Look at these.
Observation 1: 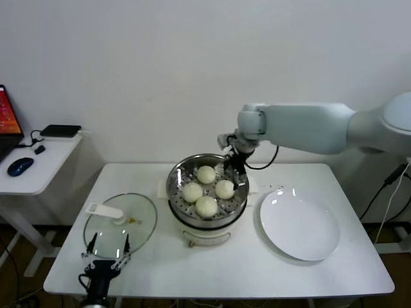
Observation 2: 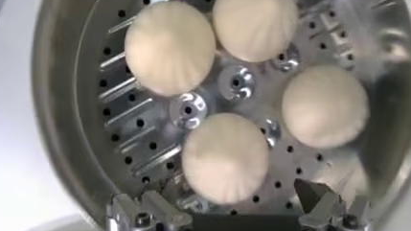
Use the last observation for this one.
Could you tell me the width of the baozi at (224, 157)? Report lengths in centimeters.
7.3 centimetres

